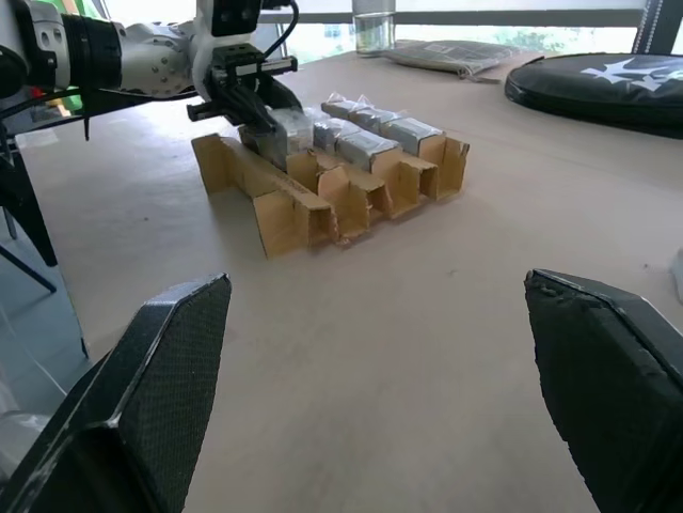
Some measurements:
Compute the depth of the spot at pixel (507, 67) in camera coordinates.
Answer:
About 615 mm.
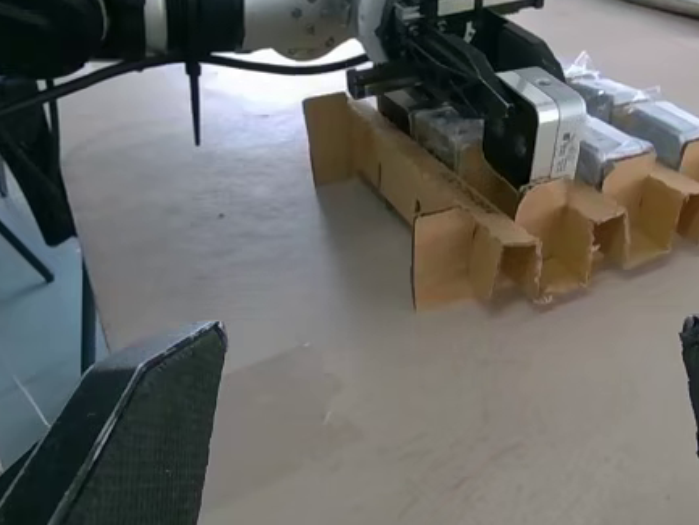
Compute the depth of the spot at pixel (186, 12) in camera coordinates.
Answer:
About 349 mm.
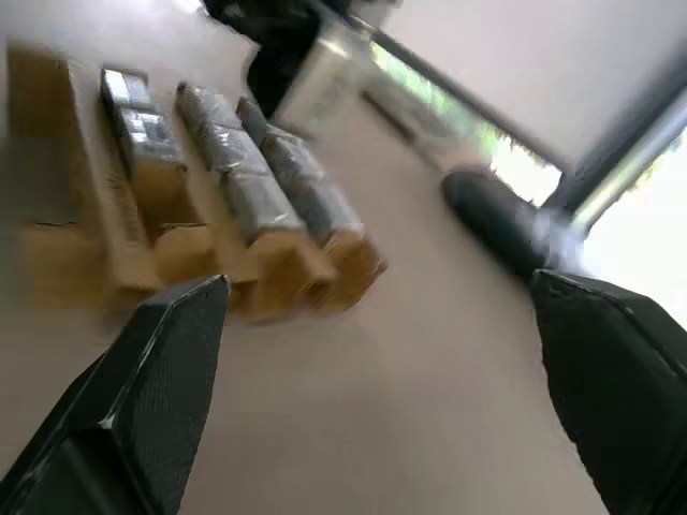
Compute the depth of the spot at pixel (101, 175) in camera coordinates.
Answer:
About 185 mm.
